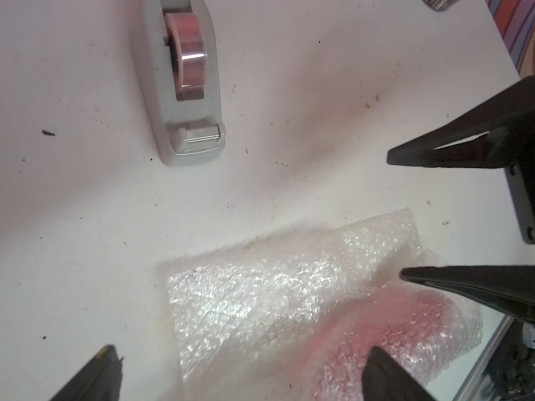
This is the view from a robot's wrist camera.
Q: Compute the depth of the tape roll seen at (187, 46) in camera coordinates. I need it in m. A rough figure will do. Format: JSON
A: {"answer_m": 0.20}
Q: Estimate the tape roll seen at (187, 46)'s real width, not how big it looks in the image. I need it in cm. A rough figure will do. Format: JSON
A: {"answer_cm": 2}
